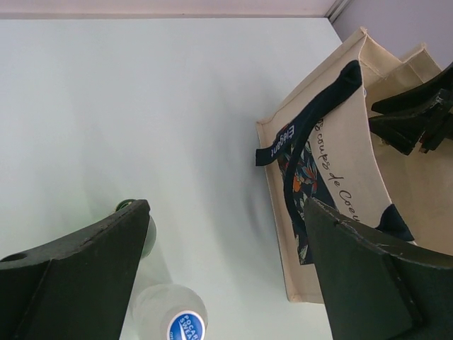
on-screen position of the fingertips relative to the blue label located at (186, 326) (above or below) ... above
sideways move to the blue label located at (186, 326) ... 3.0 cm to the left
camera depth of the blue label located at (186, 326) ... 20.9 cm
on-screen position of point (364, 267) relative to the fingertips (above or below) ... below
